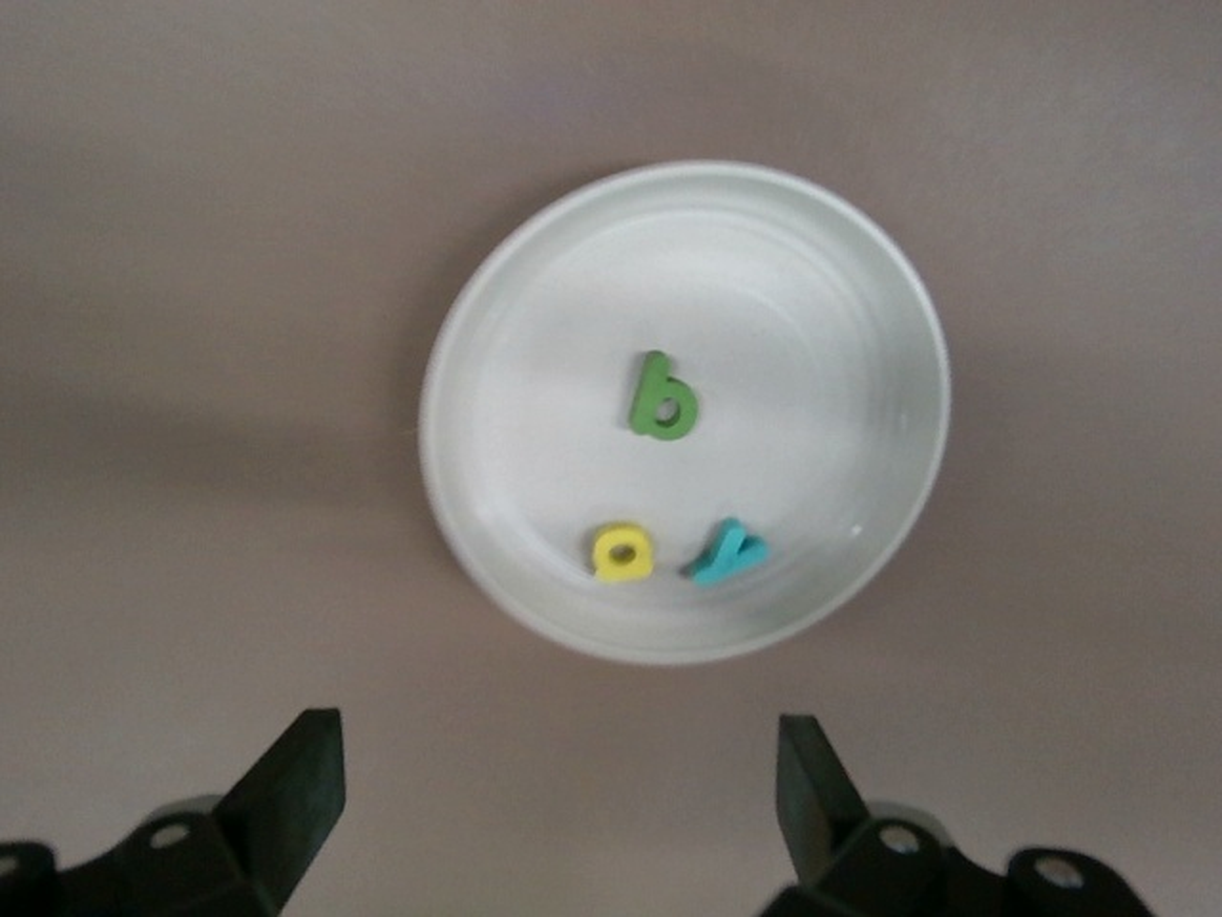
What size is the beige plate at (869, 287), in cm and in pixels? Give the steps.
Physical span ≈ 19.8 cm
Edge pixels: (421, 413), (949, 413)
Span in the image = 949 − 421 = 528 px
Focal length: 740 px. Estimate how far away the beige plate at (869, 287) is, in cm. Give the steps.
Depth = focal length × physical span / span in the image = 740 × 19.8 / 528 = 27.8 cm
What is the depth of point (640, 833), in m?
0.389
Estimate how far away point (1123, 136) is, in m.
0.273
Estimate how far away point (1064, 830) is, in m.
0.414
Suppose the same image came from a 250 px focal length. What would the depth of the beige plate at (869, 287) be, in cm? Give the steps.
Depth = focal length × physical span / span in the image = 250 × 19.8 / 528 = 9.4 cm
